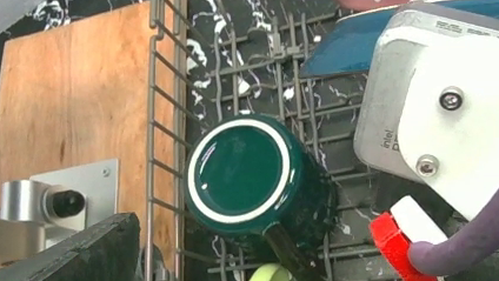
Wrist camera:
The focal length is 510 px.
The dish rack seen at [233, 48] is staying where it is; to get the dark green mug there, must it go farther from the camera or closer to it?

Farther

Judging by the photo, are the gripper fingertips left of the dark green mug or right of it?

Right

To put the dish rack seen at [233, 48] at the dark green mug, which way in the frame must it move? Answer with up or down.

Down

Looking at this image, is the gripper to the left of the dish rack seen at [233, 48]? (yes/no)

No

